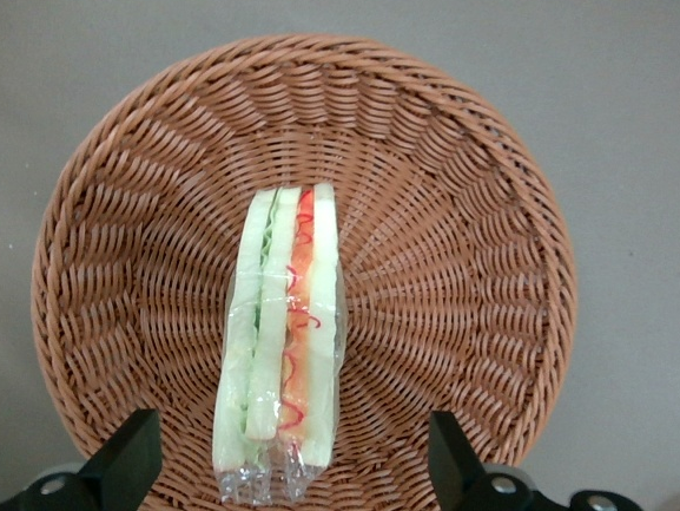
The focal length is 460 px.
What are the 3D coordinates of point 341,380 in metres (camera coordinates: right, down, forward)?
(0.001, 0.080, 0.289)

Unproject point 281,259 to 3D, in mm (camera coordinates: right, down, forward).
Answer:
(-29, 2, 226)

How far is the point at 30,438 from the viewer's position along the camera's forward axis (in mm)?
301

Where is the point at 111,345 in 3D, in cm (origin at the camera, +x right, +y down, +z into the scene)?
(-13.8, 5.4, 27.1)

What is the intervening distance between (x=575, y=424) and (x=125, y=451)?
0.990 feet

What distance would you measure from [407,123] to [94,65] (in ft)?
0.626

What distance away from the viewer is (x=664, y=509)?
0.324 meters

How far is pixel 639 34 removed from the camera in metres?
0.287

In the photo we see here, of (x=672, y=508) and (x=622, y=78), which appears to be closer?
(x=622, y=78)

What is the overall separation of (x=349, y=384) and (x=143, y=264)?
5.88 inches

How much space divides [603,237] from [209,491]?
29.7 centimetres

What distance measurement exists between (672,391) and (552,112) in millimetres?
208

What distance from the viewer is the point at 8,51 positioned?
0.273m

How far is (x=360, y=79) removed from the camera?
239 millimetres

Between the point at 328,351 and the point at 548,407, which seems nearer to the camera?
the point at 328,351

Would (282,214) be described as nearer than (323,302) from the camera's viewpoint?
No

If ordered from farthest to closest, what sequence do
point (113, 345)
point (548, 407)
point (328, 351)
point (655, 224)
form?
1. point (655, 224)
2. point (113, 345)
3. point (548, 407)
4. point (328, 351)

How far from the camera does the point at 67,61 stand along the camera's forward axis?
0.902ft

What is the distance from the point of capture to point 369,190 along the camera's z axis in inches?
10.93

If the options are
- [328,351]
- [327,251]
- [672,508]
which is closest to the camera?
[328,351]

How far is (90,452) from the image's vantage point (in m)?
0.250

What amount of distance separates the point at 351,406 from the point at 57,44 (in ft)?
0.938

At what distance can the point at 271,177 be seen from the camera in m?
0.273
